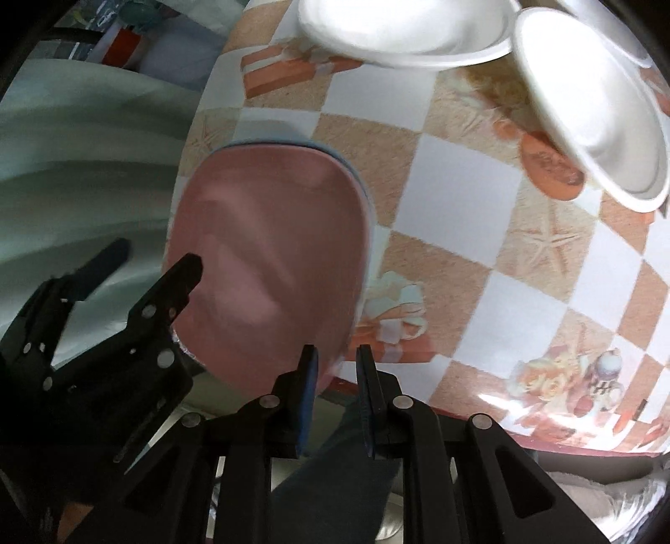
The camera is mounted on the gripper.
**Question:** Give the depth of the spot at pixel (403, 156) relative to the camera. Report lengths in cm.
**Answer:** Approximately 19cm.

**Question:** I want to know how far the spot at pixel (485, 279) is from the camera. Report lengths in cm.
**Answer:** The camera is 20cm from the spot at pixel (485, 279).

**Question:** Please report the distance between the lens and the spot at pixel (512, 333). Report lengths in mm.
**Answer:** It's about 201mm away.

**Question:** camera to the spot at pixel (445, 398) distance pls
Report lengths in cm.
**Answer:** Depth: 23cm.

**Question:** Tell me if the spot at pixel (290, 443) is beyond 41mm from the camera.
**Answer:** Yes

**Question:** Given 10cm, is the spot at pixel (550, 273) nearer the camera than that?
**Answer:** No

